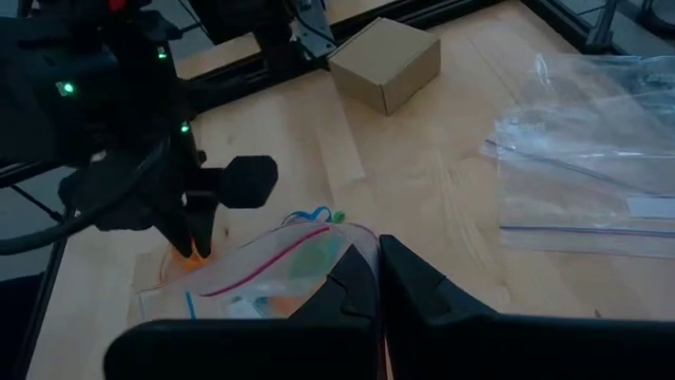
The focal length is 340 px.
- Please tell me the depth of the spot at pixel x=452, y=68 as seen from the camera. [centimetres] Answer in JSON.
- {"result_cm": 46.4}
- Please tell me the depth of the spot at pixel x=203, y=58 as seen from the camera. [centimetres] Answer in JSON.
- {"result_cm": 63.4}
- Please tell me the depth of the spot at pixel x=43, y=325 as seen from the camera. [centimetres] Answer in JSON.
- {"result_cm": 40.2}
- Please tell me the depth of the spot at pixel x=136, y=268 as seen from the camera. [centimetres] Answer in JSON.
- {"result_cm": 41.2}
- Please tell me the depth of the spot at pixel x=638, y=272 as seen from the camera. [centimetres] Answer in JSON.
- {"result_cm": 27.7}
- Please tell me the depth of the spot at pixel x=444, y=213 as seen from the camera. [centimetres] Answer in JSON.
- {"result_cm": 35.0}
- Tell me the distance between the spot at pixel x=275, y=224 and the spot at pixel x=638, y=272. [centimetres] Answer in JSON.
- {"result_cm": 34.1}
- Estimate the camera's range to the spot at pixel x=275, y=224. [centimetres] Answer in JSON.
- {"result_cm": 39.6}
